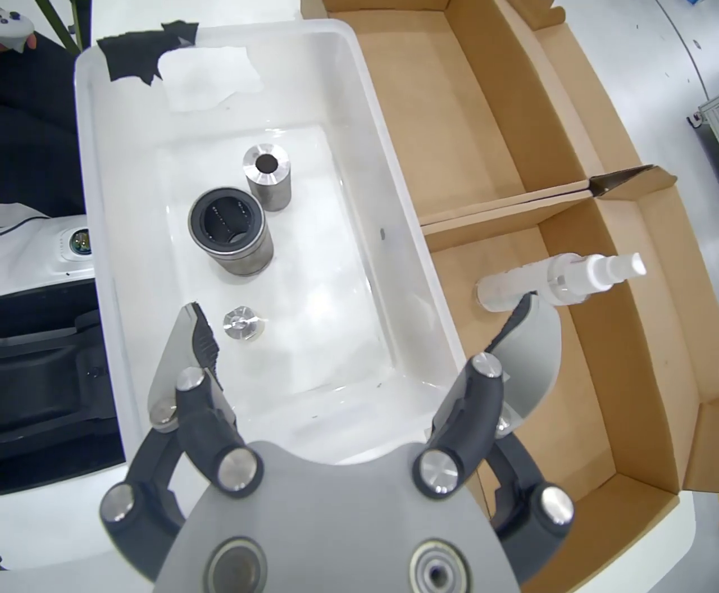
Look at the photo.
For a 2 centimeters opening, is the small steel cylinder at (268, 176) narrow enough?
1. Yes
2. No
2
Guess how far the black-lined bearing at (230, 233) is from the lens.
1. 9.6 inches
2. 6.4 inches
1
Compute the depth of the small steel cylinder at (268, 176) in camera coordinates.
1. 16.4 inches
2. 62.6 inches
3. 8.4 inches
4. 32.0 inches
3
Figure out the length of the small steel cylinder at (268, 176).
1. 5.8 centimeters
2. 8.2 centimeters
1
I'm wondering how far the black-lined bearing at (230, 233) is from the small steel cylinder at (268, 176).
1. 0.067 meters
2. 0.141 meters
1
